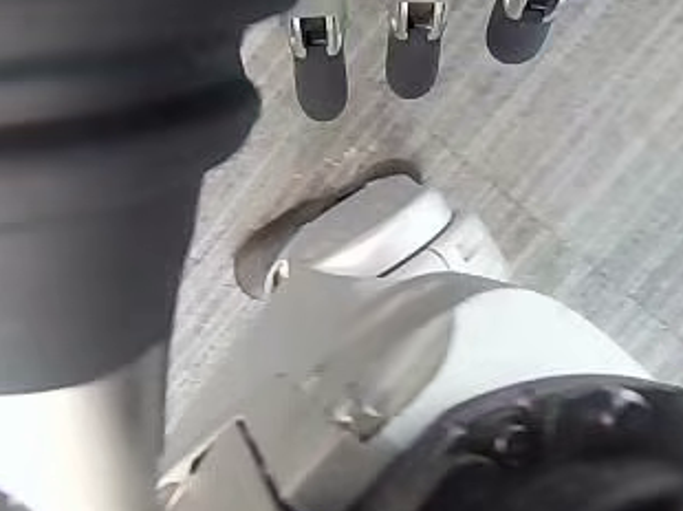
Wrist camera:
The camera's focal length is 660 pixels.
The distance between the camera and the point at (296, 247) comes out to 546mm.
In this image, the depth of the point at (481, 507) is roughly 75mm.
The distance between the lens and the point at (305, 69) is 201mm.
The camera is separated from the point at (642, 327) by 648mm.
The scene depth at the point at (554, 225) is 623mm.
The point at (655, 139) has a depth from the camera of 614mm.
The distance between the camera and the point at (353, 483) comes out to 94mm.
